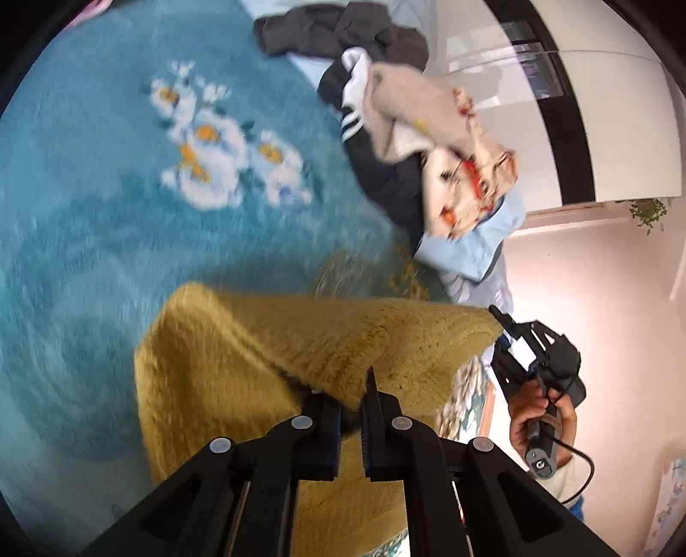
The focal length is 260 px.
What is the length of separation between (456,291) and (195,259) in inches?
17.61

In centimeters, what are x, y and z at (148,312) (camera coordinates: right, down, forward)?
(-14.5, 1.0, 15.1)

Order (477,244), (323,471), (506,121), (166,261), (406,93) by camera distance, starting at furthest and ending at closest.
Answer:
(506,121)
(477,244)
(406,93)
(166,261)
(323,471)

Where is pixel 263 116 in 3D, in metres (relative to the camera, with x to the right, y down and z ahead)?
(-0.102, -0.221, 0.247)

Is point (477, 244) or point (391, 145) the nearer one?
point (391, 145)

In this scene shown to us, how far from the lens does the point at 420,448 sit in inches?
2.53

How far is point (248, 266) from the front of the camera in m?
0.227

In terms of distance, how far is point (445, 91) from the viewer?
12.33 inches

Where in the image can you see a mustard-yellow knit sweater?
(266, 364)

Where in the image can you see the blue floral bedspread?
(94, 206)

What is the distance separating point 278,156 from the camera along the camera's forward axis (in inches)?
10.41

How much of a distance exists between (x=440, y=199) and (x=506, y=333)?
207mm

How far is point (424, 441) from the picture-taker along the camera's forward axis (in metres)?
0.068

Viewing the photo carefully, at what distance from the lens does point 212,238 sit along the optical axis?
20.1cm

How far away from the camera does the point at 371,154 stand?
34.3cm

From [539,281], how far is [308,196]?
251.6cm

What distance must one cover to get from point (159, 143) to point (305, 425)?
0.248 m

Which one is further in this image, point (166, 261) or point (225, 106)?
point (225, 106)

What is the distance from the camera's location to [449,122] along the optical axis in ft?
0.935
